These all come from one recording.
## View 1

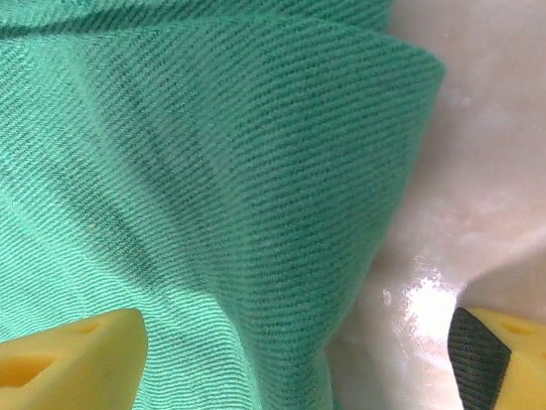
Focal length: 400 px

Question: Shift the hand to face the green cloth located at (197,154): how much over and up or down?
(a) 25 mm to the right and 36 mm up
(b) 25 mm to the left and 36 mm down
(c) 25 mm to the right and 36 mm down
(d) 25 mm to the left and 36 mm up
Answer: (d) 25 mm to the left and 36 mm up

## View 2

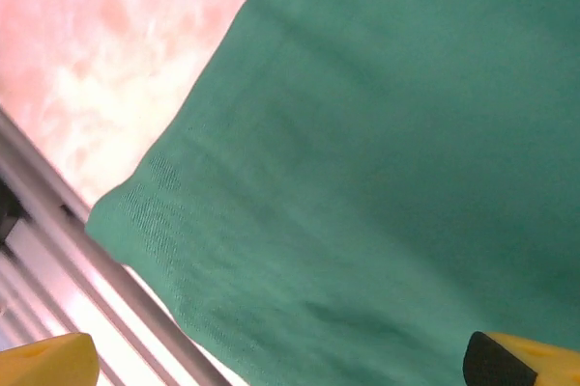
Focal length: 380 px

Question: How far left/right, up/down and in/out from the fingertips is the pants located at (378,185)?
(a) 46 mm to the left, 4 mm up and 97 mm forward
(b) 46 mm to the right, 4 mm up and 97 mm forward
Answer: (b) 46 mm to the right, 4 mm up and 97 mm forward

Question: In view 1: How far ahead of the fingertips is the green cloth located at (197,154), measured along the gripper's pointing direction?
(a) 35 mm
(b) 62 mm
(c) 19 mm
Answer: (c) 19 mm

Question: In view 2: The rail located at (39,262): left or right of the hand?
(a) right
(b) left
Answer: (b) left

